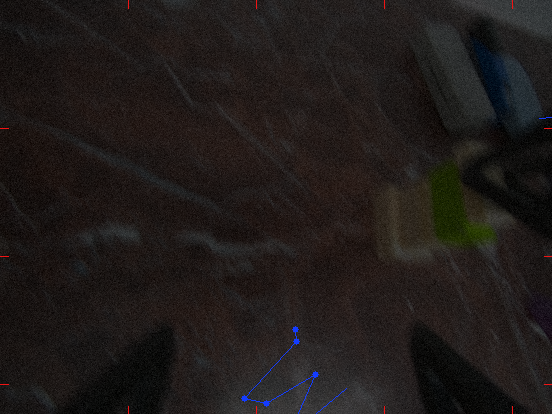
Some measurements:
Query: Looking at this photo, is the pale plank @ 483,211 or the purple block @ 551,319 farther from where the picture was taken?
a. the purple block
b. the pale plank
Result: a
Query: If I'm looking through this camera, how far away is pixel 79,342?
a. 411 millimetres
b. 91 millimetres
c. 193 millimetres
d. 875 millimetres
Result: c
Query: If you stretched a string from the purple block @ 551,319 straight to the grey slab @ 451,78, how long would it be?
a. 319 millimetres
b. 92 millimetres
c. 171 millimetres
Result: a
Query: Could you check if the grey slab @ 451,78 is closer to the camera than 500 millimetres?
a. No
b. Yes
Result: b
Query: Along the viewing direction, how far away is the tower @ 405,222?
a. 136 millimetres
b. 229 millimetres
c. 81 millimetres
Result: b
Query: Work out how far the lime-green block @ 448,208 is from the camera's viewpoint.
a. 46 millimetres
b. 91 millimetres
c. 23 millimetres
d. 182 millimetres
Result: d
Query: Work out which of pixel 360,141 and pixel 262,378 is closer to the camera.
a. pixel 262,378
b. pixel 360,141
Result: a
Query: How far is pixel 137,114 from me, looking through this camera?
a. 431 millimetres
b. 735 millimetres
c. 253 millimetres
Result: c
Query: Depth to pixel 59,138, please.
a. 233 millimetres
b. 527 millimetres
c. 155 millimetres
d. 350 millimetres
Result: a
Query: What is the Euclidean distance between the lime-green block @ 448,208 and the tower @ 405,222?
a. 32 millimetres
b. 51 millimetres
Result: b
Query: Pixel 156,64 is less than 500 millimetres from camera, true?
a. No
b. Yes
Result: b
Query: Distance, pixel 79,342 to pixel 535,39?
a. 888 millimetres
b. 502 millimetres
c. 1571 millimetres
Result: a
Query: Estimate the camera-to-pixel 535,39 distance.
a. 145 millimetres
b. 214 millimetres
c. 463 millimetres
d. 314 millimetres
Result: c
